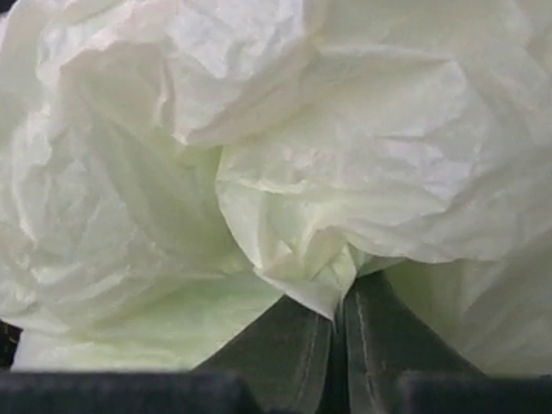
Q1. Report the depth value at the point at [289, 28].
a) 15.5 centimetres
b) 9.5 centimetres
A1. b

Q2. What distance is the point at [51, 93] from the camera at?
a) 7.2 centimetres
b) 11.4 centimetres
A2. b

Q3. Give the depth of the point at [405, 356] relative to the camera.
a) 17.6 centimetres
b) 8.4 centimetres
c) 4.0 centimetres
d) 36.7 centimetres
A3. b

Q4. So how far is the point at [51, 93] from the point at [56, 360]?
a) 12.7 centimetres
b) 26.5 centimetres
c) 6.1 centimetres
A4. c

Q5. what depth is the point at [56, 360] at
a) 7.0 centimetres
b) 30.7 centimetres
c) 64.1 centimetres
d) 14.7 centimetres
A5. d

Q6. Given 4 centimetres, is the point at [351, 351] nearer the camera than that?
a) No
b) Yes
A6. a

